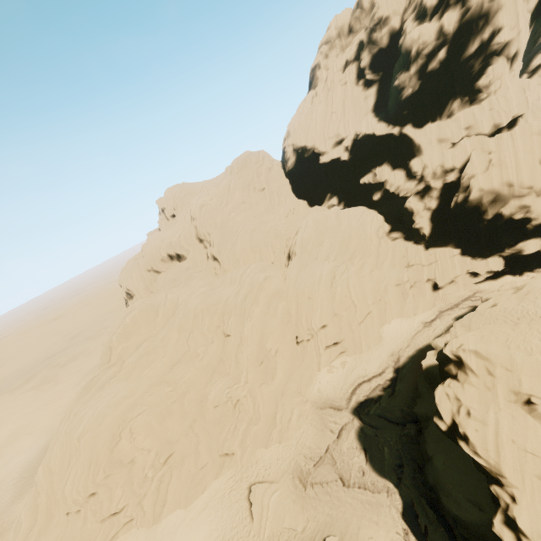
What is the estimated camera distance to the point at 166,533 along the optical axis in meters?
23.2

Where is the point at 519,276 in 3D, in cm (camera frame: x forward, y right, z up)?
(3378, 3109, -79)

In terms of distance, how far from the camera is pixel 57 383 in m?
53.3

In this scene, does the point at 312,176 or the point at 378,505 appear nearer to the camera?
the point at 378,505

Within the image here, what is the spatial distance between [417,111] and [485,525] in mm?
39693

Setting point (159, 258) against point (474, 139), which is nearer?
point (474, 139)

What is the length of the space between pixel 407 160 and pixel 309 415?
34.2 meters

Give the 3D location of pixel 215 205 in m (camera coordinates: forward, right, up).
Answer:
(48.47, -9.77, 11.59)

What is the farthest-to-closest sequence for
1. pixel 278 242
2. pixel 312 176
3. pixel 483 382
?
pixel 312 176, pixel 278 242, pixel 483 382

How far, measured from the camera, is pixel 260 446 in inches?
1060

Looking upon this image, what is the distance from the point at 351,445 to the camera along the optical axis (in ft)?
78.6

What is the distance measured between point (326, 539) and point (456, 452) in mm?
10682

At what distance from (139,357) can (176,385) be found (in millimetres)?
5479

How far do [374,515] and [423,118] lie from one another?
4132 centimetres

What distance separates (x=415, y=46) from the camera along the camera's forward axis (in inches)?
1223

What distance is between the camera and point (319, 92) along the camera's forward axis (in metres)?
47.8

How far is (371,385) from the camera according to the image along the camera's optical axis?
1131 inches

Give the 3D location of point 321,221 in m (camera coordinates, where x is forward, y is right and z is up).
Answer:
(41.62, 7.87, 7.61)

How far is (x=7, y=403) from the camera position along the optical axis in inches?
1959

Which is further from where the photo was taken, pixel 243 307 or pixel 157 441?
pixel 243 307

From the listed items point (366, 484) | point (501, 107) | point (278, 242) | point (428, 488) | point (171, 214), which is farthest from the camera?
point (171, 214)

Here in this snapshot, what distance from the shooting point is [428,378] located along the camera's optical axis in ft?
70.8

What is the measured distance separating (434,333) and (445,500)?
17595 mm
